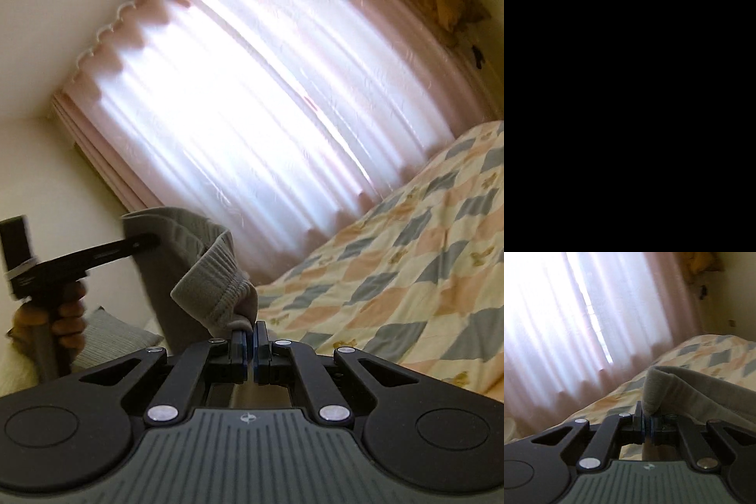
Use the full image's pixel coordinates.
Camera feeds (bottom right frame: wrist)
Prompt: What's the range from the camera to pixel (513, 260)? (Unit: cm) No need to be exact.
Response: 124 centimeters.

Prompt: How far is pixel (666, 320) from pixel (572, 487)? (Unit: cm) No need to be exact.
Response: 213 centimeters.

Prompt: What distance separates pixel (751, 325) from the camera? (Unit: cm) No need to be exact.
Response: 192 centimeters.

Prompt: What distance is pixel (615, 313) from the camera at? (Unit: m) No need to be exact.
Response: 1.78 meters.

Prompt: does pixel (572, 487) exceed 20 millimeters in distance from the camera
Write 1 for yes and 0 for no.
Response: 1

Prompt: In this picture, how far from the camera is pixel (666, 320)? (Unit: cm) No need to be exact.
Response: 205 centimeters.

